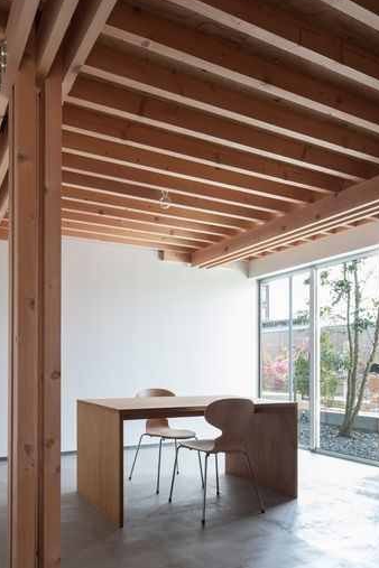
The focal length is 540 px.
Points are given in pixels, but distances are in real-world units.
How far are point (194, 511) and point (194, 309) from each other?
3.91m

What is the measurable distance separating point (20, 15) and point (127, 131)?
1.61 m

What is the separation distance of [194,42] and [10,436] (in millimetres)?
2218

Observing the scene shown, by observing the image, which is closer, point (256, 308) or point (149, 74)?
point (149, 74)

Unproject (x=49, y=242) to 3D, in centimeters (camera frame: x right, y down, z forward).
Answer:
(-71, -21, 277)

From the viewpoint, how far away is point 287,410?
4707mm

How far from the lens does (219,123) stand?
383 cm

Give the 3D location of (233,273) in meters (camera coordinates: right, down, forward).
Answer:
(0.67, -0.16, 8.22)

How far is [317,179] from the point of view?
4.85m

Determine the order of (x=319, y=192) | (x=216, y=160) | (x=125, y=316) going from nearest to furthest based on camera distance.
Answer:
(x=216, y=160) < (x=319, y=192) < (x=125, y=316)

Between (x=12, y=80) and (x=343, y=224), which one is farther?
(x=343, y=224)

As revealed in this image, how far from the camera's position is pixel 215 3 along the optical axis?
2.38 meters

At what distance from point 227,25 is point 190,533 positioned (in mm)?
3077

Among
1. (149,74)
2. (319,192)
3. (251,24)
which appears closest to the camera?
(251,24)

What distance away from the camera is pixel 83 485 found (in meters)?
4.64

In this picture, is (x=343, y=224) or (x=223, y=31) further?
(x=343, y=224)

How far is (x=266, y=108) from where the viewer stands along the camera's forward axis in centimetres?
356

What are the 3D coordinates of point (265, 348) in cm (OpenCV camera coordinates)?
(114, 97, 822)

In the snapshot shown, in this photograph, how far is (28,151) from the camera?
2702 millimetres

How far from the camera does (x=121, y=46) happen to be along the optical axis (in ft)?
9.70

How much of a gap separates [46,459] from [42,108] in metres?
1.78

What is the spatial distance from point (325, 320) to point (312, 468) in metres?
1.91

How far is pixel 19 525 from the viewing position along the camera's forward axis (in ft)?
8.48
